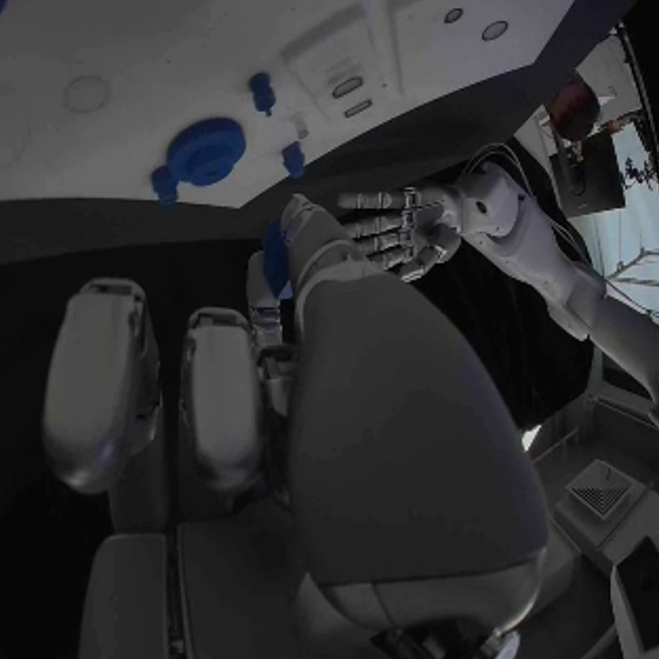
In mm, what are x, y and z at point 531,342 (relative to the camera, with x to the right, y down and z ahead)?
(996, 55, 1191)

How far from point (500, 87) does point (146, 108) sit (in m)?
0.372

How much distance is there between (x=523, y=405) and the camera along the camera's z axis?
1232mm

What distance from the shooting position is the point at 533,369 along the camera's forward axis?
1.210 m

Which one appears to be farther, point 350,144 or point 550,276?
point 550,276

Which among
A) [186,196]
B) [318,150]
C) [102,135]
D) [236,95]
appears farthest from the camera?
[318,150]

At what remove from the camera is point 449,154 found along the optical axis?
20.26 inches

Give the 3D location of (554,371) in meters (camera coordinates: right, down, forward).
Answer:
(1.191, 0.184, 1.219)

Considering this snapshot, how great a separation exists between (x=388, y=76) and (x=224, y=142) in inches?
5.36

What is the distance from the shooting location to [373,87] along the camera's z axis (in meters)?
0.193

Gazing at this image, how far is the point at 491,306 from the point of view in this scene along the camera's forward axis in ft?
3.817

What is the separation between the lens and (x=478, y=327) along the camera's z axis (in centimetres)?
117.3

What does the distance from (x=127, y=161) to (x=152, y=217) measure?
114mm

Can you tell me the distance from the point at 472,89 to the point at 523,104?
0.172 meters

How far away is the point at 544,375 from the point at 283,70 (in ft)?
5.245

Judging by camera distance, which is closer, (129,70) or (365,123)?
(129,70)

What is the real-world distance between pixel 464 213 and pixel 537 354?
1.196 meters

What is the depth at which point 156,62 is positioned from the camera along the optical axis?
0.321 ft

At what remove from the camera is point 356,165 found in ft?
1.299

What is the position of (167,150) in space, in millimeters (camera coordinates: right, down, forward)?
(-118, -105, 169)

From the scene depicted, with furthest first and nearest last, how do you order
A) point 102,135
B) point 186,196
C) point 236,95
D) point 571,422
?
point 571,422 → point 186,196 → point 236,95 → point 102,135

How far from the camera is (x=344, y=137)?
0.939 feet

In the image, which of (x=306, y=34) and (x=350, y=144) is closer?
(x=306, y=34)
